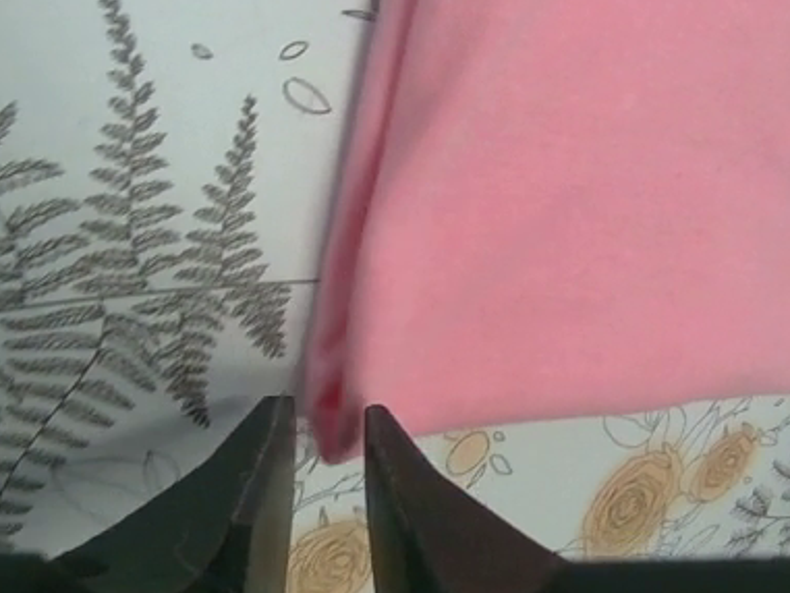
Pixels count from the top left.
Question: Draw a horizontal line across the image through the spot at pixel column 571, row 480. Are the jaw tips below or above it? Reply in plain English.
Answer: The jaw tips appear above the spot at pixel column 571, row 480 in the image.

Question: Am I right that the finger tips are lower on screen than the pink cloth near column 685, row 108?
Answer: Yes.

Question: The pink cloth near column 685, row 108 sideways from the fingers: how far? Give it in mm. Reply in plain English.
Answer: I'd say 76 millimetres to the right.

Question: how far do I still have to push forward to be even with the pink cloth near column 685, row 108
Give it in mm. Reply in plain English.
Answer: The pink cloth near column 685, row 108 is 63 millimetres ahead.

